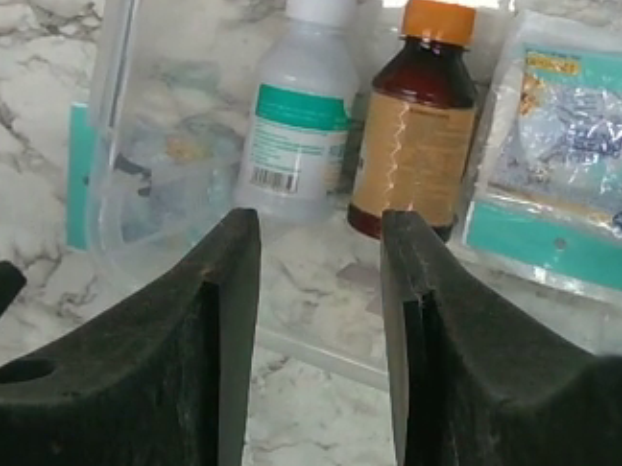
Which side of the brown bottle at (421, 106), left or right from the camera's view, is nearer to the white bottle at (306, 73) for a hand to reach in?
Left

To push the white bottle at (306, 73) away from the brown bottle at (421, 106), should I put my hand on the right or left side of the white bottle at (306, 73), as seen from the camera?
Right

